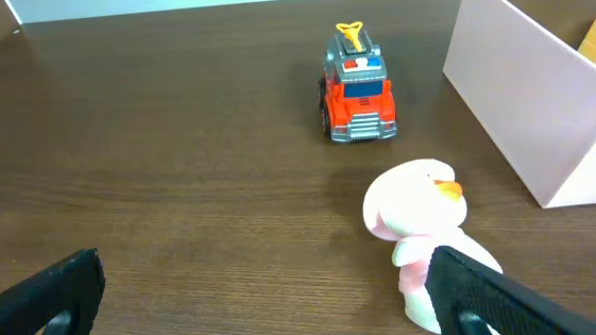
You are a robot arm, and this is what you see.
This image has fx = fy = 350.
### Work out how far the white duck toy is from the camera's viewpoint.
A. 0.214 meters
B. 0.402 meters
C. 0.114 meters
A. 0.214 meters

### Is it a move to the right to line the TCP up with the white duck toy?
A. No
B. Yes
B. Yes

